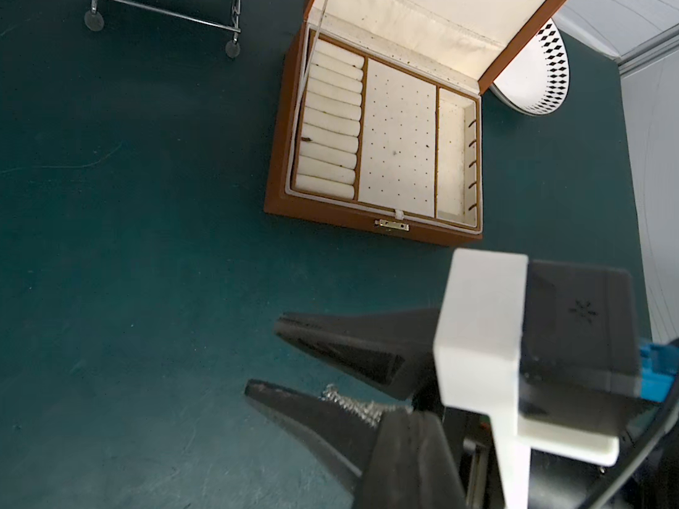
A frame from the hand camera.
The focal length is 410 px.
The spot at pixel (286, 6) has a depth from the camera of 45.4 centimeters.
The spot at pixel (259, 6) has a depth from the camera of 44.3 centimeters.
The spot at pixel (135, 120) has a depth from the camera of 38.7 centimeters.
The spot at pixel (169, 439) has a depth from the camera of 37.2 centimeters.
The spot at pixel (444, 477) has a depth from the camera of 7.6 centimeters.
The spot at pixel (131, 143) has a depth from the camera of 38.4 centimeters.
